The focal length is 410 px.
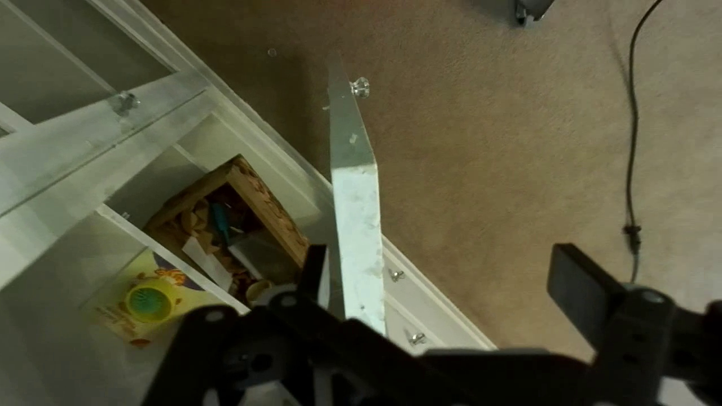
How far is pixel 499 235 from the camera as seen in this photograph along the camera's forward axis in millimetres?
1369

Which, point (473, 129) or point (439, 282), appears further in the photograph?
point (439, 282)

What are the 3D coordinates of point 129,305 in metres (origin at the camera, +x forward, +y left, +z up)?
(0.518, 0.293, -0.124)

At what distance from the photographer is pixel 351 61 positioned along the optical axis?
1105 millimetres

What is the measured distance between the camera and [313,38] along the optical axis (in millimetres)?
1075

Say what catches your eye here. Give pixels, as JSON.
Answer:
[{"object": "clear knob", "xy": [361, 88]}]

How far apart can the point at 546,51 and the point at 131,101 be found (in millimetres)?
1028

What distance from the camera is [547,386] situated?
0.281 ft

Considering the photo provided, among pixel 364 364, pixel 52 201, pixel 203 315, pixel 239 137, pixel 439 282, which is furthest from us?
pixel 439 282

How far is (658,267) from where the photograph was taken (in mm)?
1467

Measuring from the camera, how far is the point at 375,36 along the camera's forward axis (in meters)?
1.084

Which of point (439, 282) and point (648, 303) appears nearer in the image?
point (648, 303)

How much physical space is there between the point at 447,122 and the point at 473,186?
225mm

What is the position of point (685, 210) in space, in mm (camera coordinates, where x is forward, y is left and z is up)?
(1377, -1068, -12)

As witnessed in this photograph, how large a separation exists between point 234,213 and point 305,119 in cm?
46.5

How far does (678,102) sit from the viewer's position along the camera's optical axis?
1.223m

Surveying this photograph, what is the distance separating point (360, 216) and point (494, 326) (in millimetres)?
1455

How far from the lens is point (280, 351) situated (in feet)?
0.376
